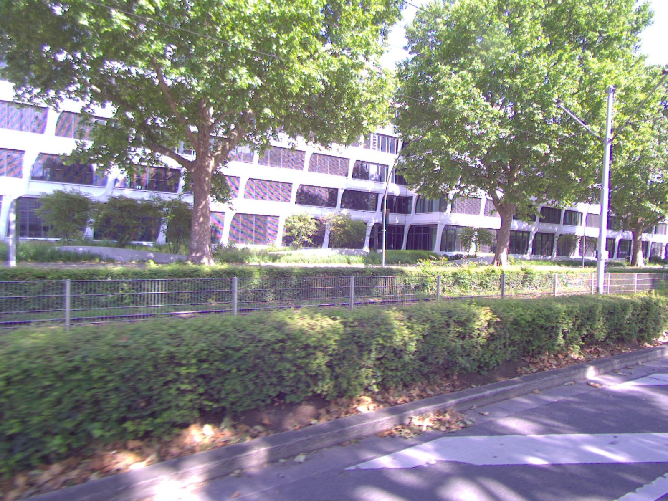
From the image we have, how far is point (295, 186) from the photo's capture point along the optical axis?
4483 centimetres

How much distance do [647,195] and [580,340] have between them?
4923cm

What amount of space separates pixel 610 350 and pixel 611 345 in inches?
6.3

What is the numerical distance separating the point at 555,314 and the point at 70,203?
27.0m

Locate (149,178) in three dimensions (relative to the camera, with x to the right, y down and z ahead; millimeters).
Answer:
(-16850, -6371, 37397)

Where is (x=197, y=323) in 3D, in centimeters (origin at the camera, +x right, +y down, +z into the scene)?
(-253, 130, 755)

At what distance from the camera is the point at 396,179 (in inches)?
2048

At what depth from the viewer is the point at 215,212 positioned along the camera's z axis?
40.9 m

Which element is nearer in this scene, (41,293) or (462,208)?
(41,293)

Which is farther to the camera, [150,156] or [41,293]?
[150,156]

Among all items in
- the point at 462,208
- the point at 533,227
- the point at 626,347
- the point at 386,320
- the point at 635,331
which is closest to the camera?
the point at 386,320

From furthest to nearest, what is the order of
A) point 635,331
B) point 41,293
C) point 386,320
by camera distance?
point 41,293 → point 635,331 → point 386,320

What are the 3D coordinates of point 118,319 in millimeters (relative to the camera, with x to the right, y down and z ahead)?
(-4109, 1256, 7775)

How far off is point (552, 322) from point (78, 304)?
29.1ft

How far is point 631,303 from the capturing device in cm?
679

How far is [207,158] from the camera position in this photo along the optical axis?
2125 centimetres

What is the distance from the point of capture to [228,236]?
3808 cm

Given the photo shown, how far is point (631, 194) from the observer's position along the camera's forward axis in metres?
43.3

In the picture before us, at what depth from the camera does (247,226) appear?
138 ft

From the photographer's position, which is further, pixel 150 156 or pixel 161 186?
pixel 161 186

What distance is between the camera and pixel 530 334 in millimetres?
5339

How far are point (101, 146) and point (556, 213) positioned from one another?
6015cm

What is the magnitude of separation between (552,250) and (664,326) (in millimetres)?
57890
